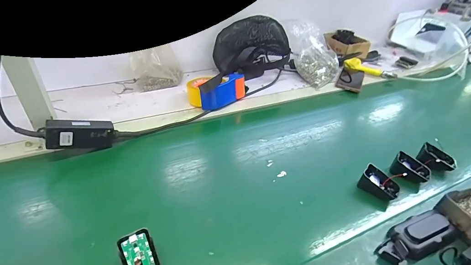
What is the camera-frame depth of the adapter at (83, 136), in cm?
51.6
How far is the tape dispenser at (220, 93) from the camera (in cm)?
71.7
